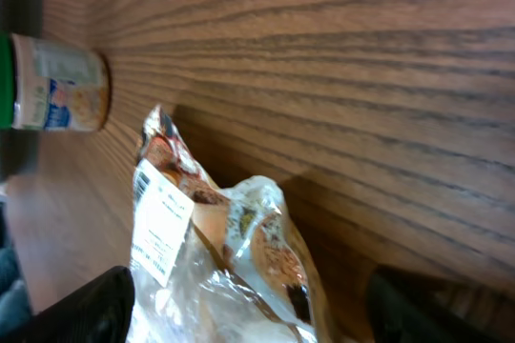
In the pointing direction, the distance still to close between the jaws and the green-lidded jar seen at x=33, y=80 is 14 centimeters.
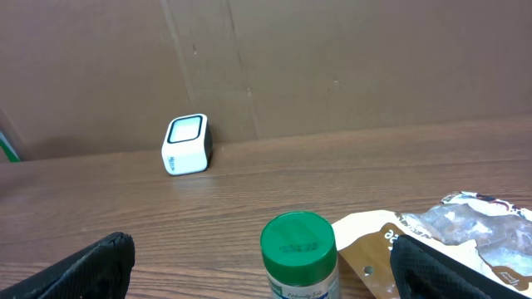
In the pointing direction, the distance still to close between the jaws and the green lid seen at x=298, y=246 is 10 centimeters.
